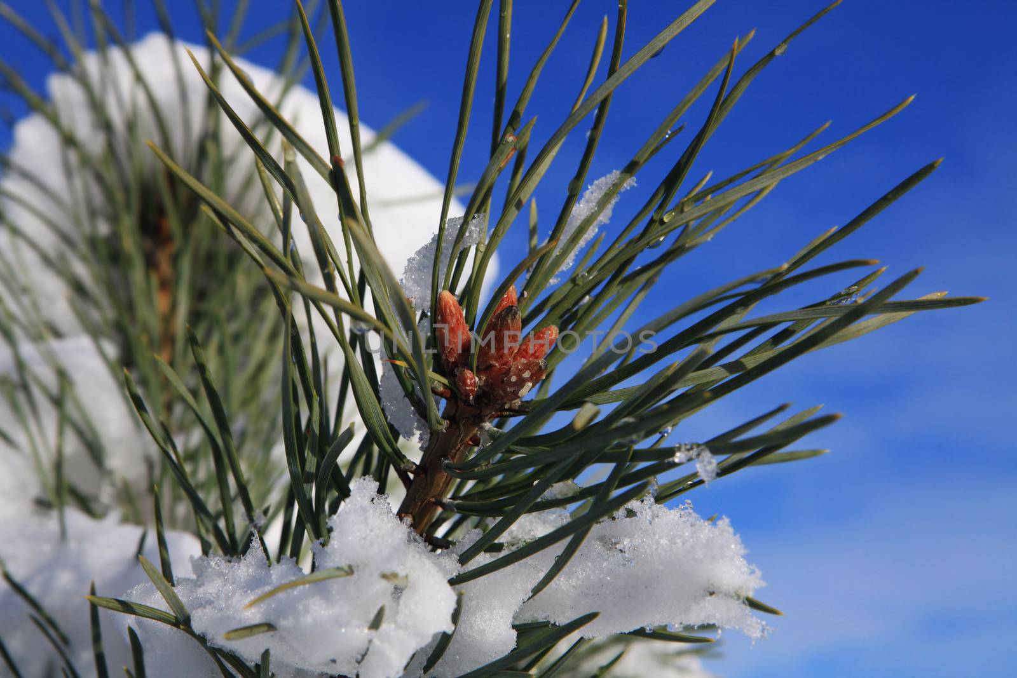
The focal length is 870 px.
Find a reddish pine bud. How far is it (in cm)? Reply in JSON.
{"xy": [450, 330], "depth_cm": 11.0}
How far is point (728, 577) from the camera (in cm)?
9.9
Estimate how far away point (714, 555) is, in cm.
10.0
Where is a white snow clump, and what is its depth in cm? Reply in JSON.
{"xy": [588, 210], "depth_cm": 11.7}
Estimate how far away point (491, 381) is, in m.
0.108
